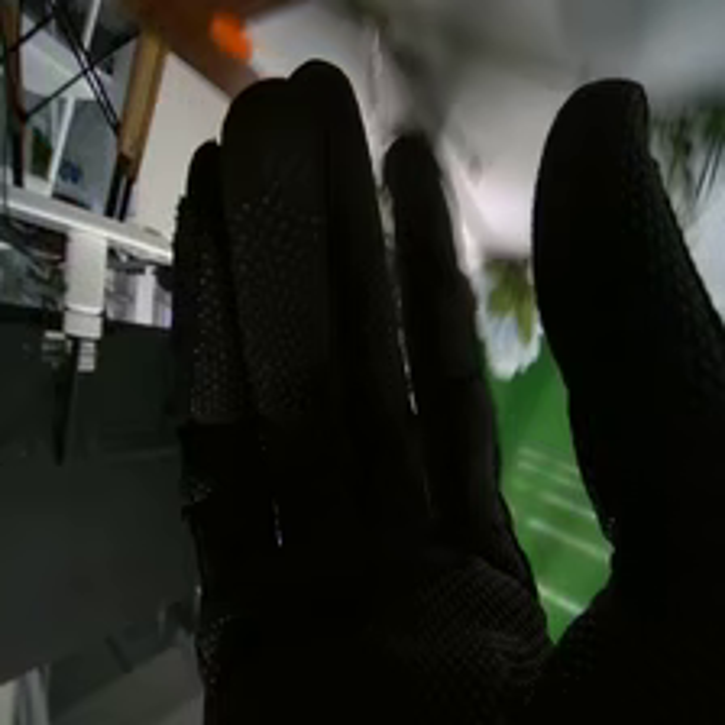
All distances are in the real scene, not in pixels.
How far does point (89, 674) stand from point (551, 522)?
3.34 metres

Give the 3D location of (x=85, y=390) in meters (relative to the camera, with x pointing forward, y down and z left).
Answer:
(0.701, 0.033, 0.542)

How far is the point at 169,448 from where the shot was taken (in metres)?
0.84

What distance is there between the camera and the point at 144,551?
80.1 cm

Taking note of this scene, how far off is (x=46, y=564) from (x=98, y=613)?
111 millimetres

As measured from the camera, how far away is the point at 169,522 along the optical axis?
2.779 ft

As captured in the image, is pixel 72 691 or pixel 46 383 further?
pixel 72 691

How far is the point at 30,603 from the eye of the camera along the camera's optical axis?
25.70 inches

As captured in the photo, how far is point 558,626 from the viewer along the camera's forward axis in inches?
47.98

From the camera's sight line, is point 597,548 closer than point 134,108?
No

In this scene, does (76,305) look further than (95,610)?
No

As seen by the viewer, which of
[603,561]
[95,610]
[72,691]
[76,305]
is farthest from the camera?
[72,691]

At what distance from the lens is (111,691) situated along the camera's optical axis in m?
2.72

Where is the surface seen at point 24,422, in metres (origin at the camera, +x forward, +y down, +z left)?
(0.636, 0.062, 0.599)

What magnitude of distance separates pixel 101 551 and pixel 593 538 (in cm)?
135.9

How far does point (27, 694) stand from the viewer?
8.272ft

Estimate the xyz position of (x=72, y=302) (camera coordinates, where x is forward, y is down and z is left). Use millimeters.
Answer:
(511, -45, 413)

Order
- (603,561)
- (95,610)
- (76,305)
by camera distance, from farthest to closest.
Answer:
(603,561)
(95,610)
(76,305)

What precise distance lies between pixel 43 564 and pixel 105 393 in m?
0.20

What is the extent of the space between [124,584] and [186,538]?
13.7cm

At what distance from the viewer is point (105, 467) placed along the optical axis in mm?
733

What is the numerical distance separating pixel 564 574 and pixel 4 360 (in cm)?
146.6

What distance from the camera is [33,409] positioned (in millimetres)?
644
